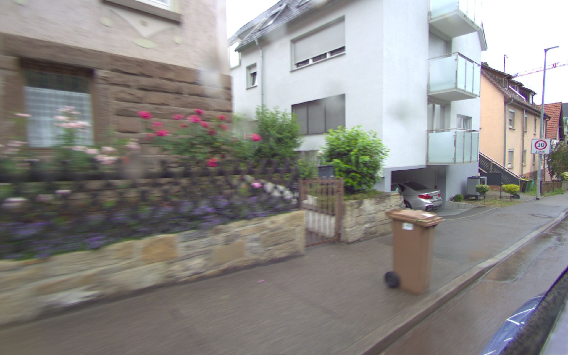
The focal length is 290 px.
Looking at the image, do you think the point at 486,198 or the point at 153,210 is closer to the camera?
the point at 153,210

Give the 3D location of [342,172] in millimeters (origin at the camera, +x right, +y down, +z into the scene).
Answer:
(1285, -43, 6038)

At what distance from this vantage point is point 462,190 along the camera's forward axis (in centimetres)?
1477

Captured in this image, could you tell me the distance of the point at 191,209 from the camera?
3.44m

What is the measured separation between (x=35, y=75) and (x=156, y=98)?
77.6 inches

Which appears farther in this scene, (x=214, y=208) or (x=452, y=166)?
(x=452, y=166)

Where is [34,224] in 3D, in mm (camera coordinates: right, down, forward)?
(-2192, 437, 2618)

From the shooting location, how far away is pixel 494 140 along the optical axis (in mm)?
20523

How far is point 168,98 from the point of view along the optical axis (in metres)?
5.11

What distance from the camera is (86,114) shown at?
4519 millimetres

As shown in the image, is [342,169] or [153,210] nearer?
[153,210]

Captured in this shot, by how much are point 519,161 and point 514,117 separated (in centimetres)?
342

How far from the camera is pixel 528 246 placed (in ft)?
55.4

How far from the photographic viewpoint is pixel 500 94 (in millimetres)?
20140

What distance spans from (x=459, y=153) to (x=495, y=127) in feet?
41.0

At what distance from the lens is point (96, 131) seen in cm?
458

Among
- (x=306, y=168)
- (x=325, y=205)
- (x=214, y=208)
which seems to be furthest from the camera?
(x=306, y=168)

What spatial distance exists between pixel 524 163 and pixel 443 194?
16.6 meters

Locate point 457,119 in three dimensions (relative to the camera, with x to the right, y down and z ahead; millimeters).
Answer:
(8437, -2502, 13948)

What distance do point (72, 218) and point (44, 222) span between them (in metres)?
0.44

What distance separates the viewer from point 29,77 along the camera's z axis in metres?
4.97

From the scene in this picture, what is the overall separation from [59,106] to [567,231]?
11.8 meters

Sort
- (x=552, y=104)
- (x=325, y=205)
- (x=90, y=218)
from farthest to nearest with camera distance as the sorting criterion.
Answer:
1. (x=552, y=104)
2. (x=325, y=205)
3. (x=90, y=218)
